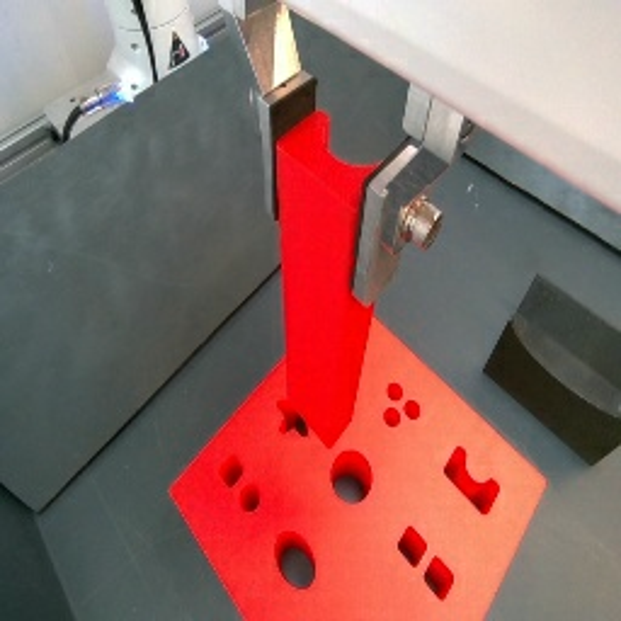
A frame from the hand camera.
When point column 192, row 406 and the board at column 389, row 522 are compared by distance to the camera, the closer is the board at column 389, row 522.
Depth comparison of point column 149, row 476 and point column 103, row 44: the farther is point column 103, row 44.
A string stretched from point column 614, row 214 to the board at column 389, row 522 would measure 42 centimetres.
